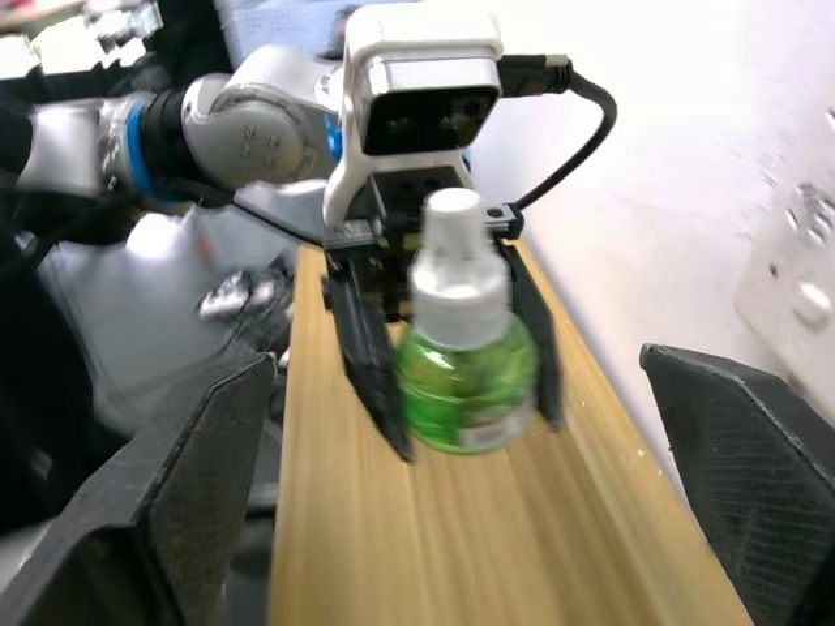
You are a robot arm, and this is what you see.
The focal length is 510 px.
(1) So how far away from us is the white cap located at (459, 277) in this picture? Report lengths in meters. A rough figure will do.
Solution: Around 0.14 m.
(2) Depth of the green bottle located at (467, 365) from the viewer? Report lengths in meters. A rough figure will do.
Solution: Estimated at 0.15 m.
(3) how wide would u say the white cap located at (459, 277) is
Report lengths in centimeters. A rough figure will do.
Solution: I'd put it at 3 cm.
